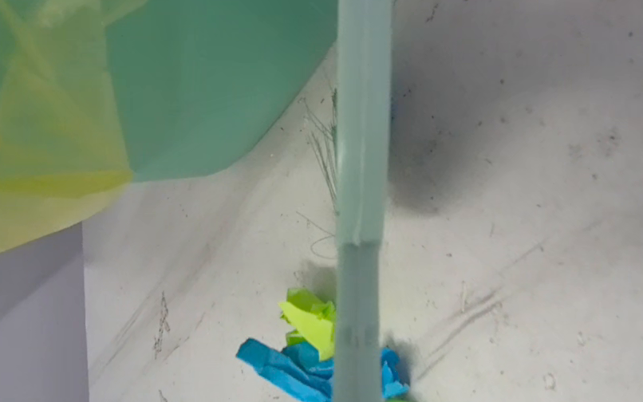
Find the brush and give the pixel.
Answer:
(364,57)

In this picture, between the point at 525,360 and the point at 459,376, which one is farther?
the point at 459,376

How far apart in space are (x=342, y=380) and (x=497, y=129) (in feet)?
0.376

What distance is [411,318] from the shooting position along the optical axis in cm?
21.5

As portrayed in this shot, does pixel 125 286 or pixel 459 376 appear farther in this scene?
pixel 125 286

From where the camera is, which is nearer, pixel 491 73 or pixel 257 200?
pixel 491 73

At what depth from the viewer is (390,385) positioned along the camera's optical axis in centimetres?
21.3

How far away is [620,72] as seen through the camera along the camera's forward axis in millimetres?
148

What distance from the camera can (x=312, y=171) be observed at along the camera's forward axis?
0.259 metres

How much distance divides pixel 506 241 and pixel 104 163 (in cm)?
13.2

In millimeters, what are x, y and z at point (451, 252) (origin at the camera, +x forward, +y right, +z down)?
(197, 48, 17)

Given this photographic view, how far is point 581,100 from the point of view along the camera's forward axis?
0.157 m

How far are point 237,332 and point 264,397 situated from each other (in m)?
0.038

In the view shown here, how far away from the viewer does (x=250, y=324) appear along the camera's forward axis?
30.7 centimetres

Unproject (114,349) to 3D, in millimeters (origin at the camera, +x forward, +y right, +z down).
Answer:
(477, -172, 114)

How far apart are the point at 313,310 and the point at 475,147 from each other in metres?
0.092

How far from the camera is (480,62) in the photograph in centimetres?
18.3

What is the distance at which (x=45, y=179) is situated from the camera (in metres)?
0.163
